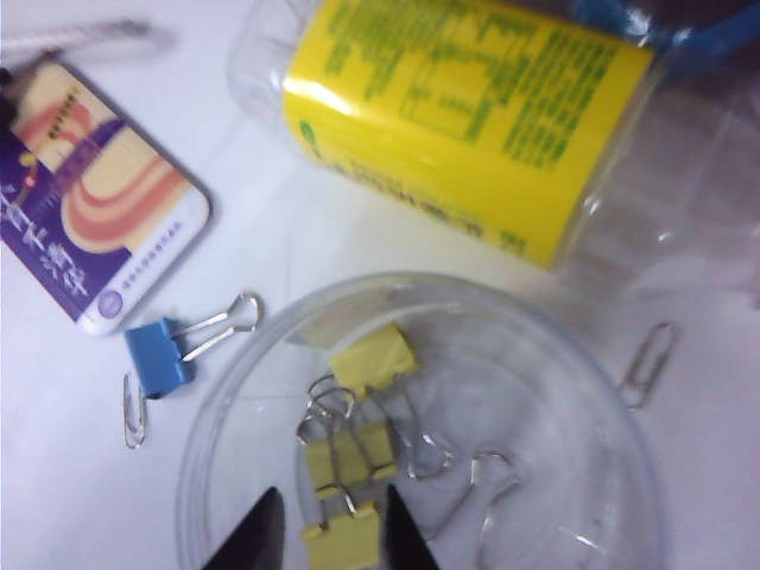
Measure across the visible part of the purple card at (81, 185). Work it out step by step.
True span ≈ 7.0 cm
Opposite edges: (16, 254), (137, 128)
Span in the image = sqrt((137 - 16)^2 + (254 - 128)^2) = 175 px
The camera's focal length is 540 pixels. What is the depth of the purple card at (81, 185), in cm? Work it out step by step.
Depth = focal length * true span / span in the image = 540 * 7.0 / 175 = 21.6 cm
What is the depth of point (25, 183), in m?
0.223
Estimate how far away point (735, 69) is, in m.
0.145
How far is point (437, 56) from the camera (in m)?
0.135
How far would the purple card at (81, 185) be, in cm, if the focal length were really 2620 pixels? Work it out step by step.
Depth = focal length * true span / span in the image = 2620 * 7.0 / 175 = 104.8 cm
